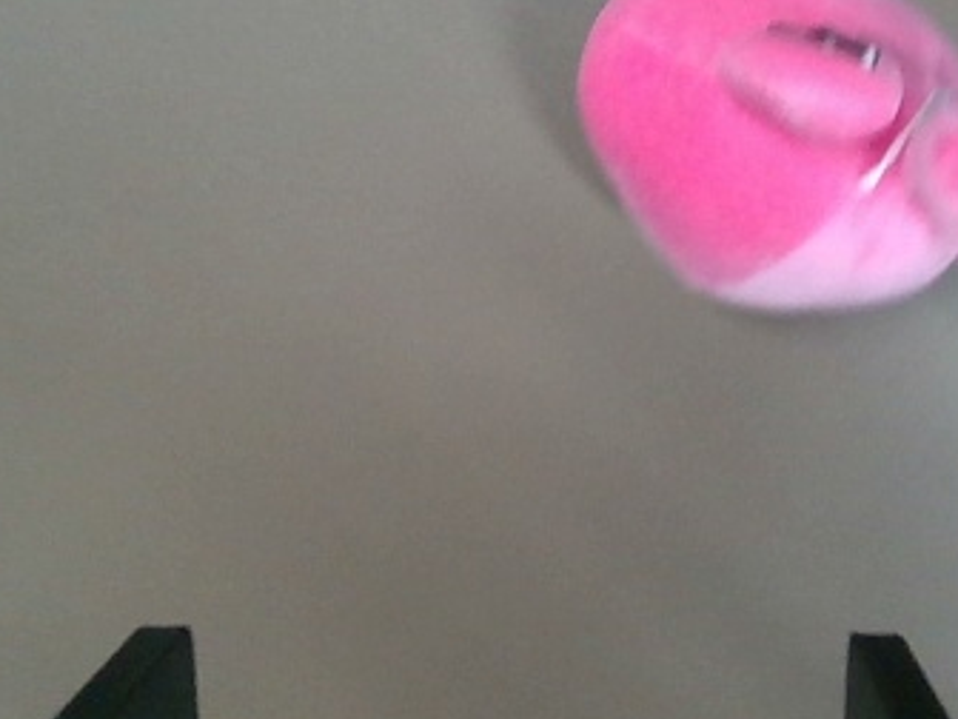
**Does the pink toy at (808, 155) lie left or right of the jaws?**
right

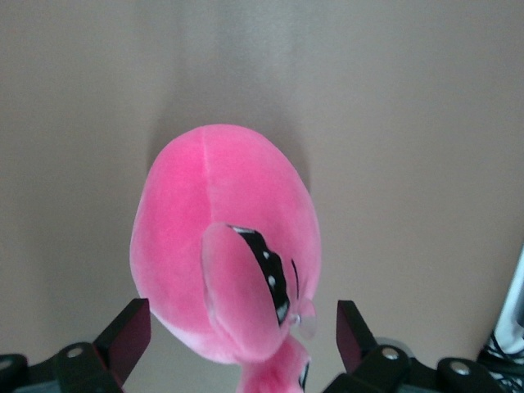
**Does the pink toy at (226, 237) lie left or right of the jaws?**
left

